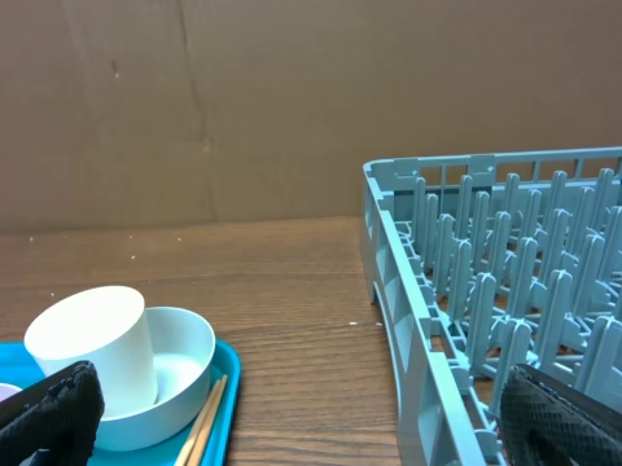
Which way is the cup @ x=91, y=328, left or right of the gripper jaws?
left

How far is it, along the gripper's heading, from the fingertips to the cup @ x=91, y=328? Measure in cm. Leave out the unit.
15.1

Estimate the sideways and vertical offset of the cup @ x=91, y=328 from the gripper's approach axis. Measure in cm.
left by 13.8 / down by 10.1

